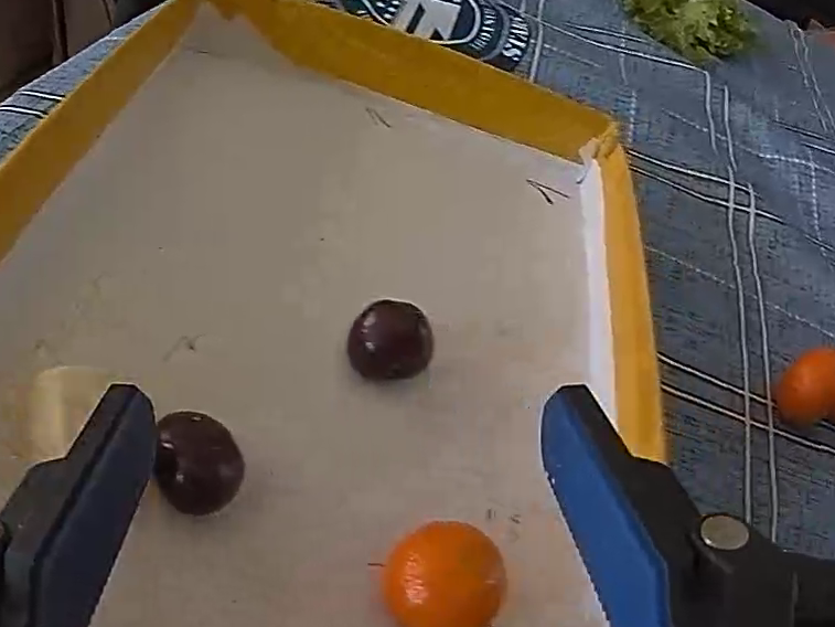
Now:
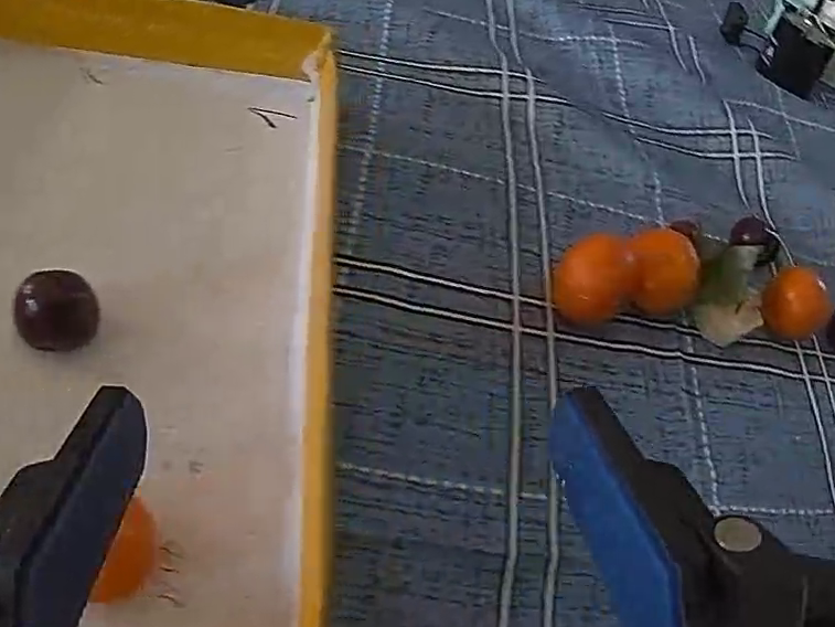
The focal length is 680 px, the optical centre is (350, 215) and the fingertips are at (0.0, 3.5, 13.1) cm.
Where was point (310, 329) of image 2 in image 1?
[619, 400]
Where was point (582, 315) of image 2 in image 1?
[800, 416]
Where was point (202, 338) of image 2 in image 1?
[507, 394]
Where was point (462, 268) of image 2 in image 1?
[707, 362]
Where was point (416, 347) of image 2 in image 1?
[676, 427]
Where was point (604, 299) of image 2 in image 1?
[818, 405]
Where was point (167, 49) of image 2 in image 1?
[446, 103]
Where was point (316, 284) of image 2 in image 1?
[631, 359]
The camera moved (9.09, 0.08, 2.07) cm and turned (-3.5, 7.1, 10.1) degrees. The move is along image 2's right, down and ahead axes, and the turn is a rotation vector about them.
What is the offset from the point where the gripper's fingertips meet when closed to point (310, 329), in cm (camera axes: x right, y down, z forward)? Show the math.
Same point in image 1: (619, 400)
Lens distortion: too large to triangulate
Depth ≈ 20.9 cm
Right of the camera = (x − centre x) × depth ÷ focal length = (310 − 350) × 20.9 ÷ 680 = -1.2 cm
Down from the camera = (y − centre y) × depth ÷ focal length = (329 − 215) × 20.9 ÷ 680 = 3.5 cm
Offset = (right, down, depth) − fingertips = (-1.2, 3.5, 20.9) − (0.0, 3.5, 13.1) = (-1.2, 0.0, 7.8) cm
If I closed now, would that point be between the fingertips? no
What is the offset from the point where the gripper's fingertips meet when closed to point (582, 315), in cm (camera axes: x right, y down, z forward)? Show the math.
Same point in image 1: (800, 416)
Lens distortion: too large to triangulate
Depth ≈ 25.3 cm
Right of the camera ≈ 9.1 cm
Down from the camera ≈ 3.9 cm
Offset = (right, down, depth) − fingertips = (9.1, 3.9, 25.3) − (0.0, 3.5, 13.1) = (9.1, 0.4, 12.2) cm
If I closed now, would that point be between the fingertips? no
